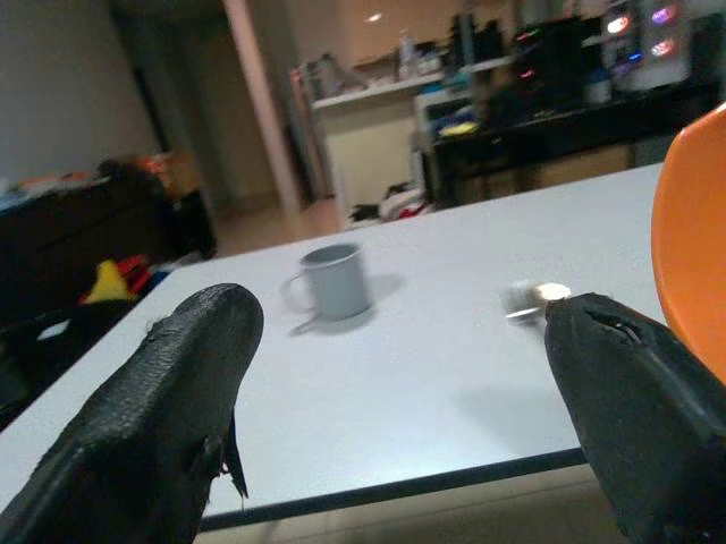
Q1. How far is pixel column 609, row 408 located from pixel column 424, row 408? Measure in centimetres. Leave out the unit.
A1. 31.3

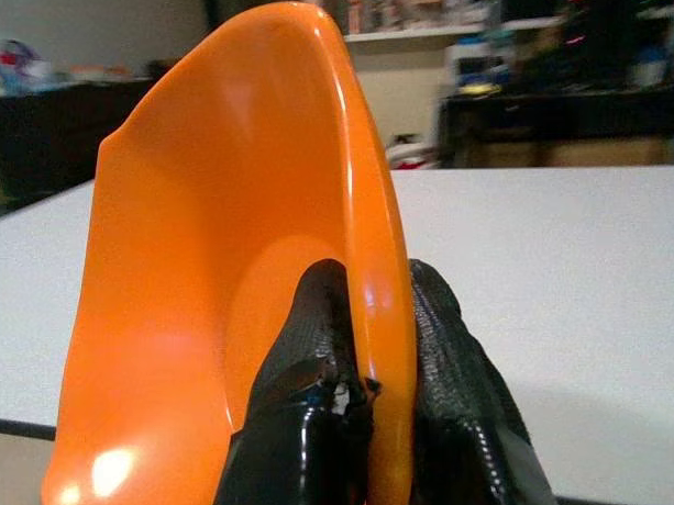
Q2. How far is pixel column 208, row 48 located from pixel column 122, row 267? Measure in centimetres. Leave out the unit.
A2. 11.0

